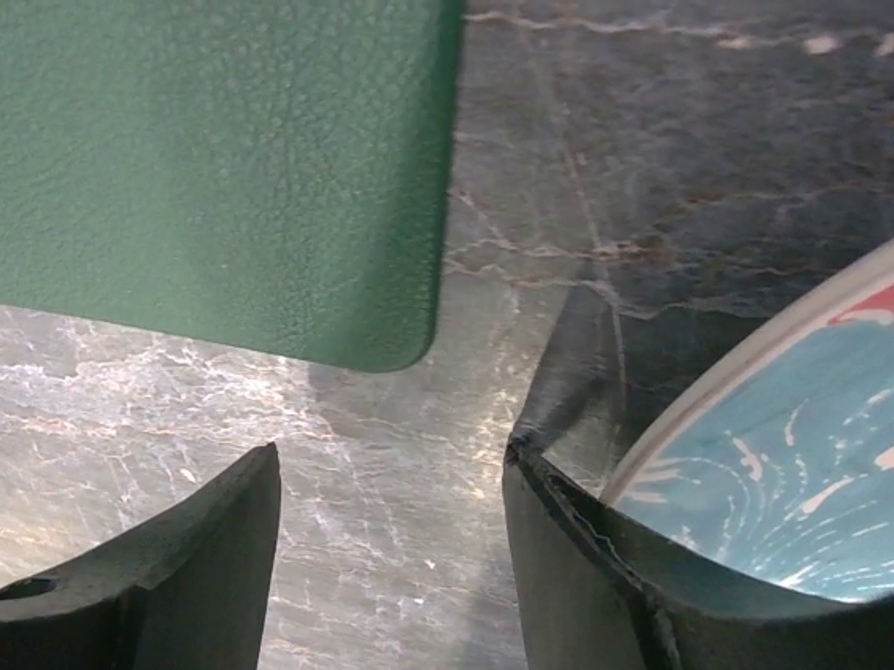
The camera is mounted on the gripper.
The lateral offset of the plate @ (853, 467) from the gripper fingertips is 7.5 cm to the right.
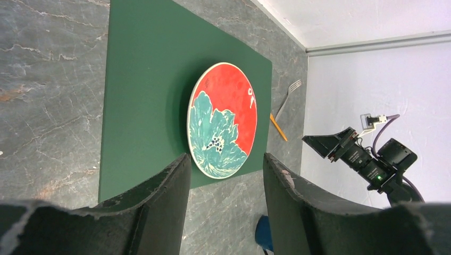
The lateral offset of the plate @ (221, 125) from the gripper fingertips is 1.2 cm to the left.
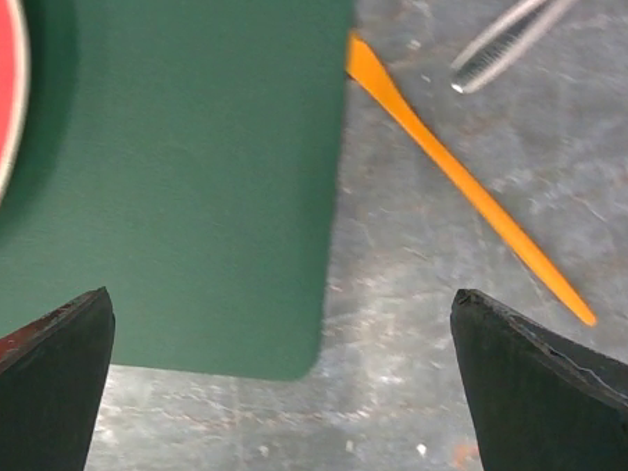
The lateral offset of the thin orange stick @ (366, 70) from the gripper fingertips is 3.4 cm to the right.
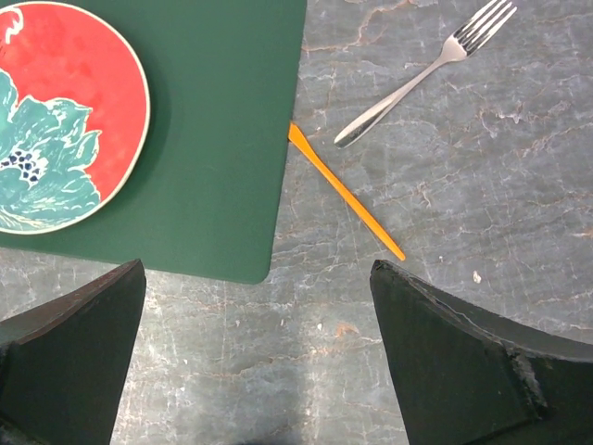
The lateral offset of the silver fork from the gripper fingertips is 20.7 cm to the right.
